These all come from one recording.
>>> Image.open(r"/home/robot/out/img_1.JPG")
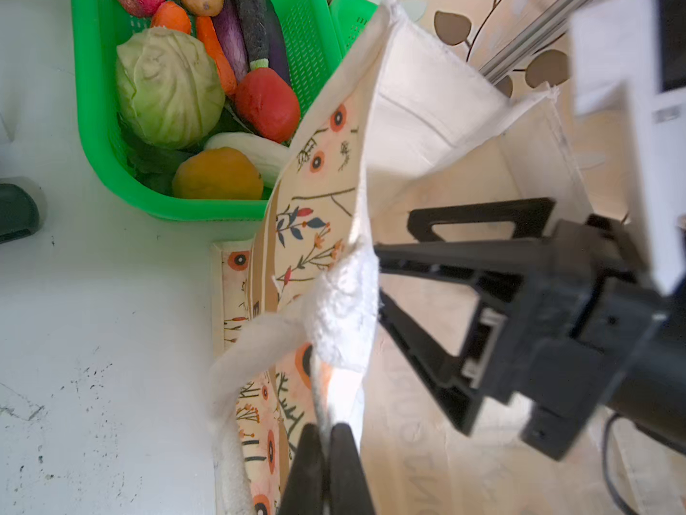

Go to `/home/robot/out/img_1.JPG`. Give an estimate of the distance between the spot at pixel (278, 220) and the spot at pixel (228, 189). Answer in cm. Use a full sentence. The distance of the spot at pixel (278, 220) from the spot at pixel (228, 189) is about 15.4 cm.
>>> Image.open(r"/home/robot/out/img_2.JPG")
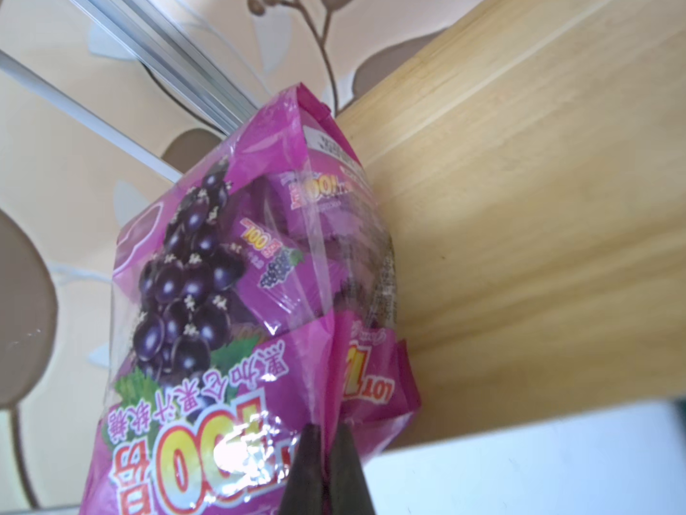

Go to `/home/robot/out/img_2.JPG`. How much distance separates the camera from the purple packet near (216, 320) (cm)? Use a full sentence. The picture puts the purple packet near (216, 320) at a depth of 10.2 cm.
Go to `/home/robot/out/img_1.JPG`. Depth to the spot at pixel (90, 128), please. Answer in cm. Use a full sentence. The range from the camera to the spot at pixel (90, 128) is 21.8 cm.
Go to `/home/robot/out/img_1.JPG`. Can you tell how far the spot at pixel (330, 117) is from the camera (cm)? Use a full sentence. The camera is separated from the spot at pixel (330, 117) by 13.5 cm.
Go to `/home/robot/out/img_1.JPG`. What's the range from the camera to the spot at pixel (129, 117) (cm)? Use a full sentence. The camera is separated from the spot at pixel (129, 117) by 27.5 cm.
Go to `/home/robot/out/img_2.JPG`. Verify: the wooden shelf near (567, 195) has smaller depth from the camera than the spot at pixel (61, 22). yes
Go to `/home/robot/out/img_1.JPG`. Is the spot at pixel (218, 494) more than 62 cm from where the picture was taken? no
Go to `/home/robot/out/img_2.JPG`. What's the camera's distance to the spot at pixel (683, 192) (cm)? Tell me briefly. The spot at pixel (683, 192) sits 10.4 cm from the camera.
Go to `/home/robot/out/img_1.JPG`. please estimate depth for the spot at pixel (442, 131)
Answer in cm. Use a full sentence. The spot at pixel (442, 131) is at a depth of 17.7 cm.
